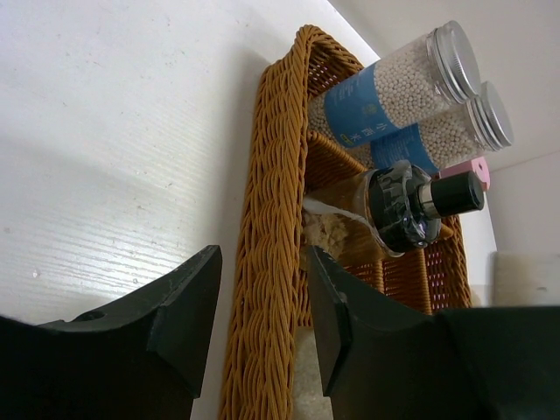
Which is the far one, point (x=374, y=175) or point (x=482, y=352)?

point (x=374, y=175)

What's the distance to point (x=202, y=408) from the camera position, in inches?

roughly 8.2 inches

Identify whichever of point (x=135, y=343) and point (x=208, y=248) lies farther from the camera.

point (x=208, y=248)

